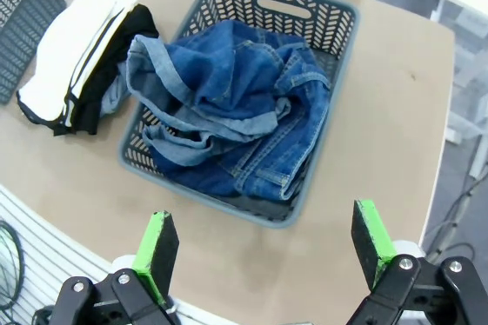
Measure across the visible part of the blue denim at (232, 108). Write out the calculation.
Real size ≈ 20.6 cm
Opposite edges: (140, 101), (325, 116)
Size in pixels = √((325 - 140)² + (116 - 101)²) = 186 px
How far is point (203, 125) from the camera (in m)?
0.370
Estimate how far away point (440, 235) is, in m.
1.241
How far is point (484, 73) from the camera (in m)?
1.363
